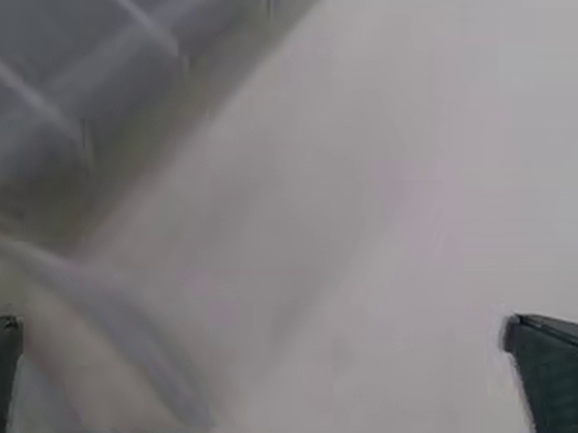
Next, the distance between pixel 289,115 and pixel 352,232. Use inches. 1.4 inches
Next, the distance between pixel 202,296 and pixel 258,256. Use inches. 0.7 inches
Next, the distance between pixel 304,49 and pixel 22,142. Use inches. 3.4 inches
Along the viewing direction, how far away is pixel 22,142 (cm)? 15.1 centimetres
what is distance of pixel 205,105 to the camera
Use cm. 19.4 centimetres
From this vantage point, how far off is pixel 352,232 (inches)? 7.1 inches
